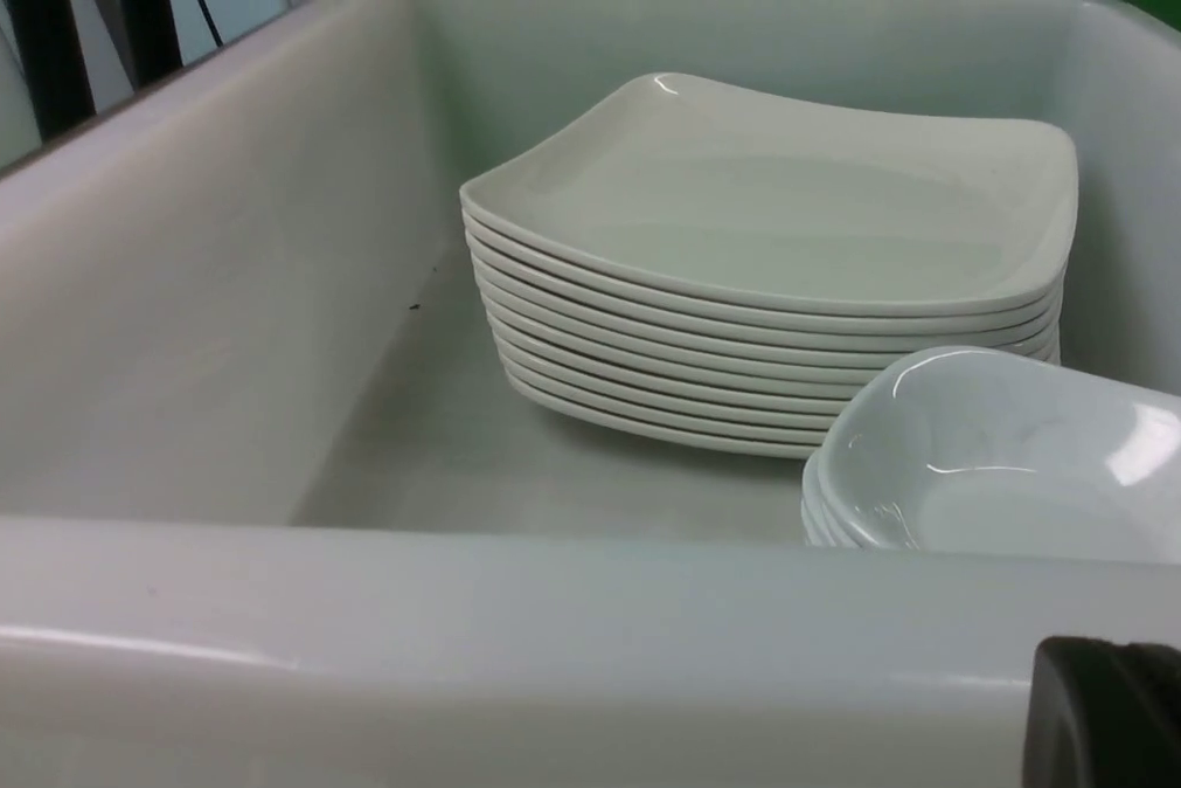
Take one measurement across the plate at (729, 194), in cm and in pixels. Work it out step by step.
True size: about 24.3 cm
Opposite edges: (505, 162), (1072, 237)
Apparent size = sqrt((1072 - 505)^2 + (237 - 162)^2) = 572 px
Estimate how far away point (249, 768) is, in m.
0.15
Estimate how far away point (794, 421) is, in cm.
39.6
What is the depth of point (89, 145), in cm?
29.8
